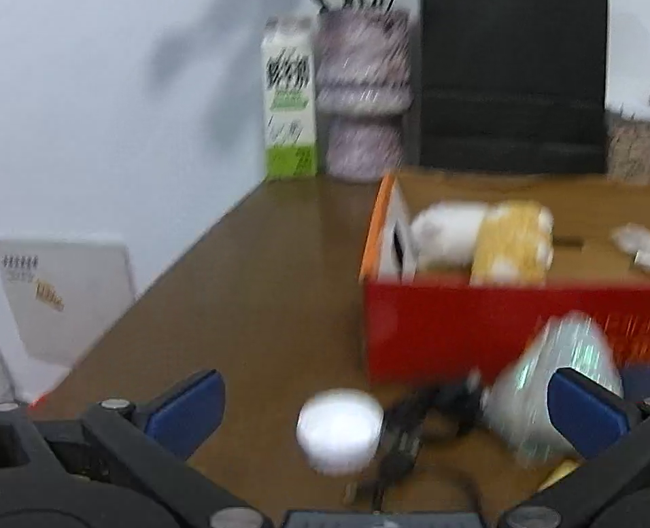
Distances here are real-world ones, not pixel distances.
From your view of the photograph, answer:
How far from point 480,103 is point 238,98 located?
400 millimetres

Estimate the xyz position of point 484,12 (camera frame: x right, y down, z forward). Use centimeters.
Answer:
(20.2, -33.0, 58.4)

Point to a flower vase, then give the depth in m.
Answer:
[363, 92], 0.645 m

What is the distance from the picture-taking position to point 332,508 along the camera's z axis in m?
0.213

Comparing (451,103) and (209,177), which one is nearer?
(451,103)

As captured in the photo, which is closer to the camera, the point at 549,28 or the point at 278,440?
the point at 278,440

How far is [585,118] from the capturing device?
59.8 centimetres

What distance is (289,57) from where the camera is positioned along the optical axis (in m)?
0.672

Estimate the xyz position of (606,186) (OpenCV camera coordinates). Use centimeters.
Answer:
(26.7, -7.3, 42.7)

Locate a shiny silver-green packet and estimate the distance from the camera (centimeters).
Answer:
(528, 389), 20.8 centimeters

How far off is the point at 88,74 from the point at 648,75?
0.990 m

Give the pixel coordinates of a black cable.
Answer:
[399,463]

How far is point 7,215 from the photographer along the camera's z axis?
1.025 m

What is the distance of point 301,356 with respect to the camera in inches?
12.93

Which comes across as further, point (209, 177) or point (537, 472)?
point (209, 177)

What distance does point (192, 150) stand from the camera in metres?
0.866

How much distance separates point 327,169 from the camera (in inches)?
29.27

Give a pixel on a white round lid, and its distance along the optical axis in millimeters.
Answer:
[339,429], 239 millimeters

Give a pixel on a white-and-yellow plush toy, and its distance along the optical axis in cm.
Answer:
(486,235), 36.7 cm

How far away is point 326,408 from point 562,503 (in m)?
0.199

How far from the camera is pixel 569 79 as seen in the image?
585mm

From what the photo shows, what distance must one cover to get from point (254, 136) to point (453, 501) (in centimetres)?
72.2

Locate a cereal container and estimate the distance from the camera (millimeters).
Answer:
(642,147), 599 millimeters
